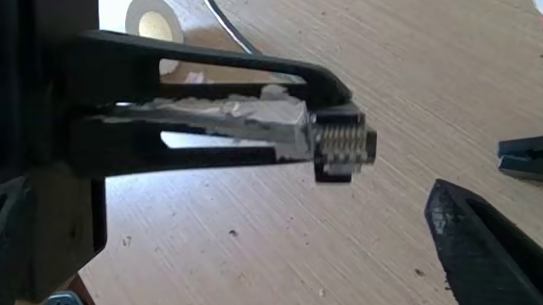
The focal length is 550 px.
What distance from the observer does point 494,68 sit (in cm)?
36.1

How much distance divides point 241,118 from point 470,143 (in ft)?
0.81

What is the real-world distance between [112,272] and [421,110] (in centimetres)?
31.1

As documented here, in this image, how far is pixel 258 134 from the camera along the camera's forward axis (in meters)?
0.14

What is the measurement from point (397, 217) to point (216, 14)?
10.62 inches

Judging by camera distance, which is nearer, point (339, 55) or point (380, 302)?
point (380, 302)

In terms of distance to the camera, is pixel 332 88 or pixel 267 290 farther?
pixel 267 290

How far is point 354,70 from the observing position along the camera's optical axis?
0.42m

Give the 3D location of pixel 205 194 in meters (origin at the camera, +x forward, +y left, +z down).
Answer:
(0.469, 0.057, 0.037)

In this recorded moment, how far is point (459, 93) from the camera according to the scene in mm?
368

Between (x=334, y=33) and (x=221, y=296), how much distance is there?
22.1 cm

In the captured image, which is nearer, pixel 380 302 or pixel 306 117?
pixel 306 117

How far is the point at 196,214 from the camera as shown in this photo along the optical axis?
46.9 centimetres

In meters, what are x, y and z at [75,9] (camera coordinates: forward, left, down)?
(0.156, 0.056, -0.041)

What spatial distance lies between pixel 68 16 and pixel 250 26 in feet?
1.16

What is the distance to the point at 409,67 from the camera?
0.40m

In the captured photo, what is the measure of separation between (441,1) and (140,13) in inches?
10.07

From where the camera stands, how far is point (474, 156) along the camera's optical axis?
35.1 cm

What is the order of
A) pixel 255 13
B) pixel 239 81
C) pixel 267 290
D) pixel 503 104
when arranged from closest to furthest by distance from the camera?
pixel 239 81 < pixel 503 104 < pixel 267 290 < pixel 255 13

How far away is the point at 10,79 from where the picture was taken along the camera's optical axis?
0.448ft

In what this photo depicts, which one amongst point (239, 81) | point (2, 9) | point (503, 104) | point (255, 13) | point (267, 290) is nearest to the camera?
point (2, 9)

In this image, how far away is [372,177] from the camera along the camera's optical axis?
0.39 meters

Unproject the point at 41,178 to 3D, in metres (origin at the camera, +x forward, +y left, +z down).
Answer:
(0.147, 0.064, 0.007)
